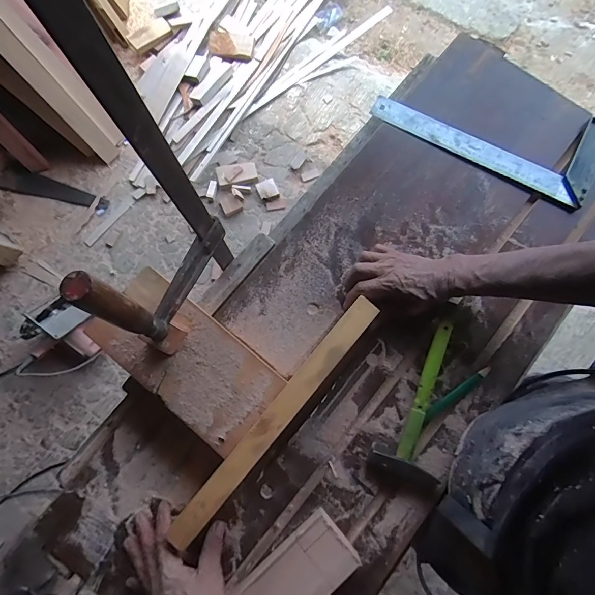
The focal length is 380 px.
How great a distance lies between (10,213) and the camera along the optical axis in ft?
4.591

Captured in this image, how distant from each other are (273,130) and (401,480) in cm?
136.7

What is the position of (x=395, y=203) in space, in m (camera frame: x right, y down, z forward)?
(0.150, -0.145, 0.578)

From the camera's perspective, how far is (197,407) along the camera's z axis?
0.468 metres

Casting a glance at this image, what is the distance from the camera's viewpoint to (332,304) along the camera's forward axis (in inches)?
21.61

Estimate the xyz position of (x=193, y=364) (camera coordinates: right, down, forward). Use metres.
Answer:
(-0.132, 0.085, 0.478)

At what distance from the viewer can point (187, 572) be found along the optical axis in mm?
426

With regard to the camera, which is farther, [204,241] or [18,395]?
[18,395]

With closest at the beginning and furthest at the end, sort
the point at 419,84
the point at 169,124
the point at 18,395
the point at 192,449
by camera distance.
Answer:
the point at 192,449 < the point at 419,84 < the point at 18,395 < the point at 169,124

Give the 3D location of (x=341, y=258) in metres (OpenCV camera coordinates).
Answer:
(0.066, -0.058, 0.562)

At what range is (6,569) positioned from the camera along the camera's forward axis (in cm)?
116.0

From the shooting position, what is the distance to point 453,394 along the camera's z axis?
1.713 ft

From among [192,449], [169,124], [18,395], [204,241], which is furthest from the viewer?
[169,124]

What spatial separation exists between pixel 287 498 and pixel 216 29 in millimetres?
1711

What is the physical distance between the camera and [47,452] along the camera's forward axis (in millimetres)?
1258

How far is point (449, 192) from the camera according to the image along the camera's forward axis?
1.920 ft

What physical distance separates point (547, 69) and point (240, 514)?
7.242ft

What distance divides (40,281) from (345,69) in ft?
4.766

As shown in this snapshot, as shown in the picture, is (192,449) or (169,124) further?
(169,124)

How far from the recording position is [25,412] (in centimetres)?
128.9

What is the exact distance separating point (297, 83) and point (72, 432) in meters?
1.558

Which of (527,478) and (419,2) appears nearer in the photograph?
(527,478)

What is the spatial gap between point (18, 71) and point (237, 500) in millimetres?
1412
